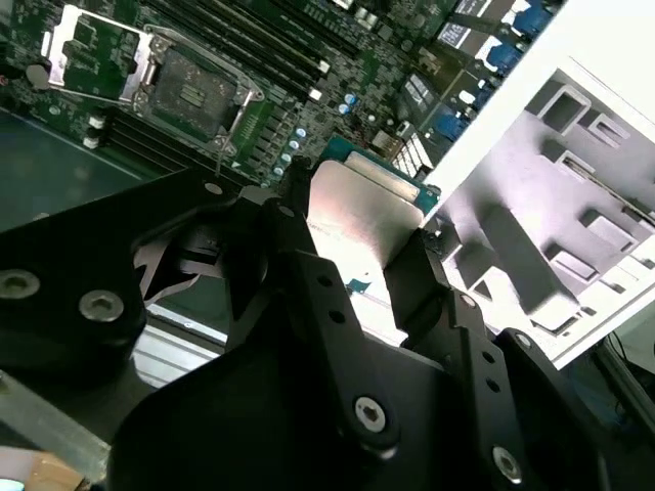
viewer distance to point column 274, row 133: 13.7in
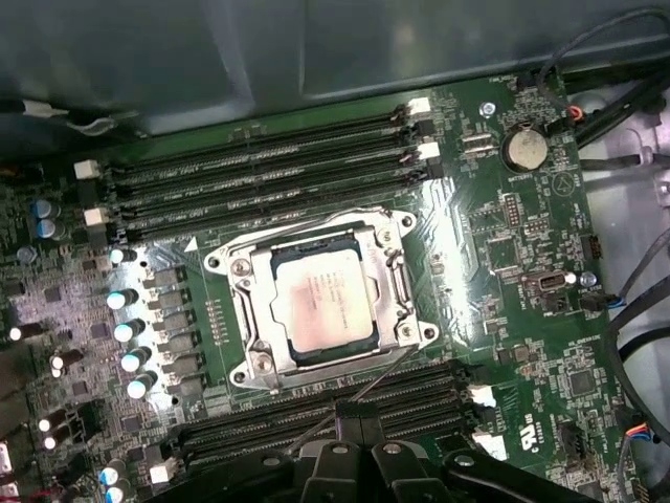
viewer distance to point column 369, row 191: 7.8in
